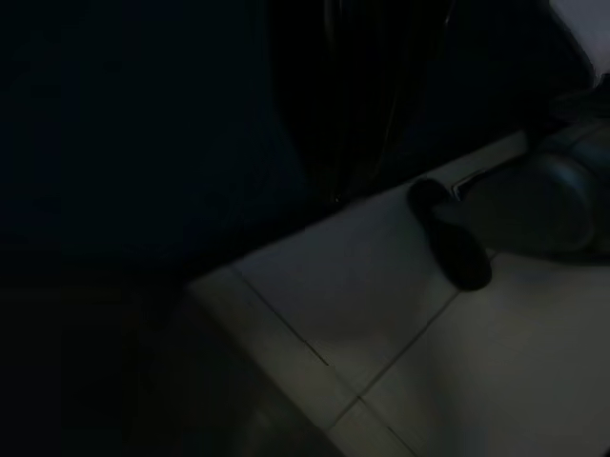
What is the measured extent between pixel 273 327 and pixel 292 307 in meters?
0.045

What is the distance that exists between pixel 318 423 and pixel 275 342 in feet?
0.465

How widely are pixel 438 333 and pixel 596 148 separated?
1.286ft

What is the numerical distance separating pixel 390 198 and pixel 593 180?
0.364m

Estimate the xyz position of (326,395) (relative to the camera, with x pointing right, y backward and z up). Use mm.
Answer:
(33, -600, -255)

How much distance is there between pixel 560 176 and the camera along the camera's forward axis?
0.263 m

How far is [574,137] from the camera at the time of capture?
269mm

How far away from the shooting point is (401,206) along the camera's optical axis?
0.608 metres

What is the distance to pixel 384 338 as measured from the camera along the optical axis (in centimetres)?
59.5

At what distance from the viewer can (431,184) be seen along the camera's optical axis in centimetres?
60.1

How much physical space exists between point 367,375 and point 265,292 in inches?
8.22

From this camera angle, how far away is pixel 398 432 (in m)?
0.581

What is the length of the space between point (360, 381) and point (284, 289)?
0.188m

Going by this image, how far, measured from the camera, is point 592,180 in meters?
0.253

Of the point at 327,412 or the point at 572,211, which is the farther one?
the point at 327,412

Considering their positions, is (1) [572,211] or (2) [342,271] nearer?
(1) [572,211]

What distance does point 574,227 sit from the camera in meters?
0.264

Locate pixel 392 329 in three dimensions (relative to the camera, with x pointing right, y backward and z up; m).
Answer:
(0.136, -0.594, -0.148)

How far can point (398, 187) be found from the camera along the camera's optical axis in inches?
24.15

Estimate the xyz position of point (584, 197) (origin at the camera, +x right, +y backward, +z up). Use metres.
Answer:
(0.186, -0.250, 0.026)
